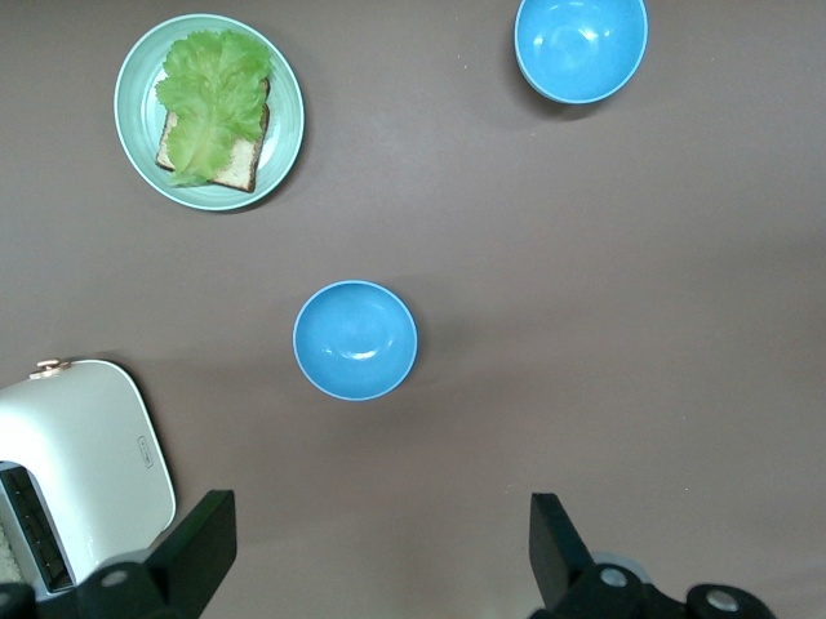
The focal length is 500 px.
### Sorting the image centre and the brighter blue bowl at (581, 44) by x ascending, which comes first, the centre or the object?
the centre

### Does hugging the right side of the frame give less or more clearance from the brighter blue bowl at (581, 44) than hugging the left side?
less

